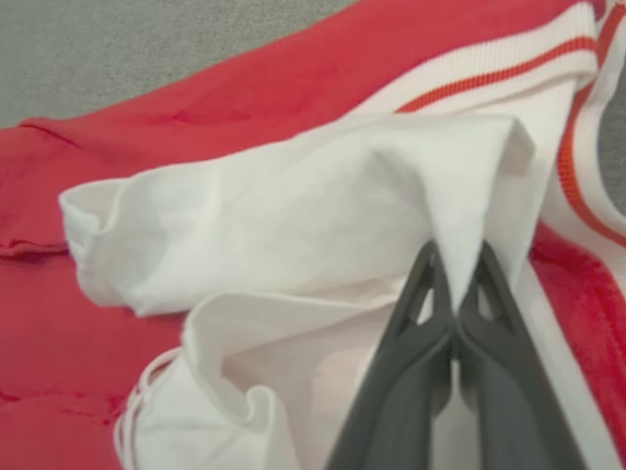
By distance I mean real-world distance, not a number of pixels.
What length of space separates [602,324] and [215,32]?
198 millimetres

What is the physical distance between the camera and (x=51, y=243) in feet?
0.681

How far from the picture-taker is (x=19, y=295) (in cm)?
21.1

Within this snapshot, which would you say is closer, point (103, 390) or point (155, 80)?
point (103, 390)

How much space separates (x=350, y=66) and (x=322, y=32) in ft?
0.066

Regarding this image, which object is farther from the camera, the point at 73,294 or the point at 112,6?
the point at 112,6

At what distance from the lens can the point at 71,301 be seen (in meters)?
0.195

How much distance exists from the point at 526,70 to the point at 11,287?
0.628 feet

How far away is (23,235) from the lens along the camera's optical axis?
219mm

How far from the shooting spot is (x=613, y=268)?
10.8cm

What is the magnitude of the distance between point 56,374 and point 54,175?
78mm

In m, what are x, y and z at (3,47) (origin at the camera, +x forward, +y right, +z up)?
(0.339, -0.172, 0.107)

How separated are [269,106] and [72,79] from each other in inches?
5.52

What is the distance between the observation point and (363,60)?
0.164 meters

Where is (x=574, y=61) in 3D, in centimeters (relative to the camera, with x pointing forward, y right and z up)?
(11.5, 6.0, 4.1)

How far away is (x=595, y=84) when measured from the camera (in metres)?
0.118

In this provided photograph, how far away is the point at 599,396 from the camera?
10.3cm

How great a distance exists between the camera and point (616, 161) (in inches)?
4.94

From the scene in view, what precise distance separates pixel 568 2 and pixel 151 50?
192mm

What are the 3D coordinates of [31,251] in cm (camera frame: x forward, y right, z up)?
(21.5, -9.8, -0.5)
